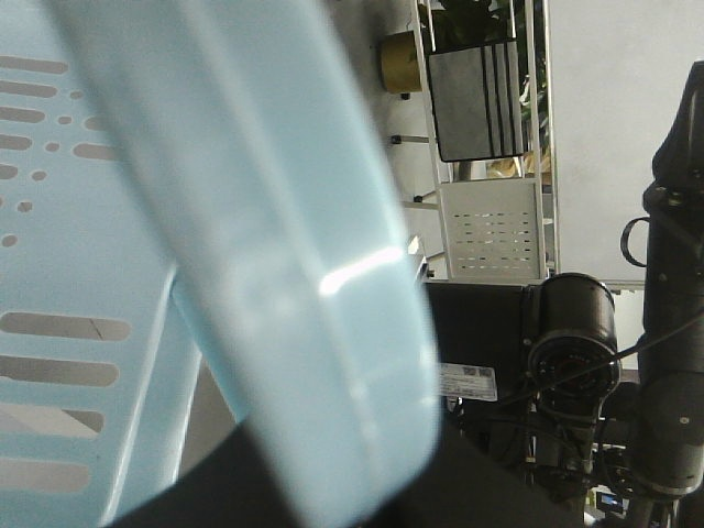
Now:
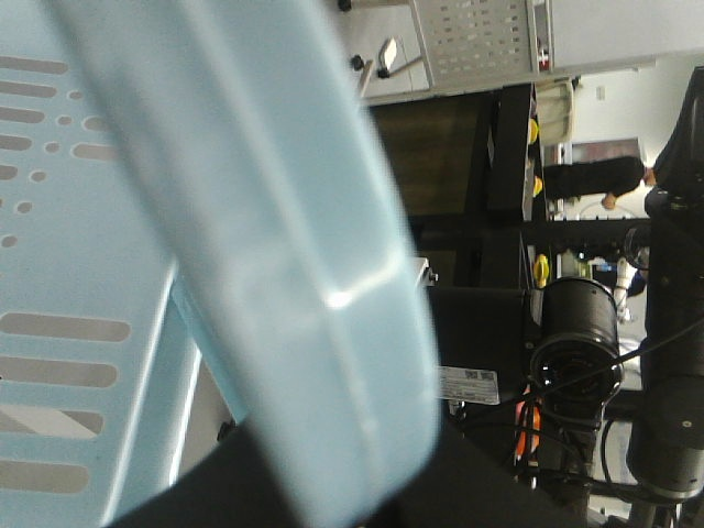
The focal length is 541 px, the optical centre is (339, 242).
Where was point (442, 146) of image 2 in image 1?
hidden
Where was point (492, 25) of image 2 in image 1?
[520, 238]
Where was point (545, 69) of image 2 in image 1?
hidden
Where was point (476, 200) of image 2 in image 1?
hidden
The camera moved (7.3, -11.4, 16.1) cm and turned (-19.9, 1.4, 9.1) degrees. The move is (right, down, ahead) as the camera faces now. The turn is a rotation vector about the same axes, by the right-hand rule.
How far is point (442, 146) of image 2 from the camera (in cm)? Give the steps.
Match in image 1: hidden, so can't triangulate
Depth by eye ≈ 200.3 cm
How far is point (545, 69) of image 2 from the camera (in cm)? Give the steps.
Match in image 1: hidden, so can't triangulate
Depth by eye ≈ 189.3 cm
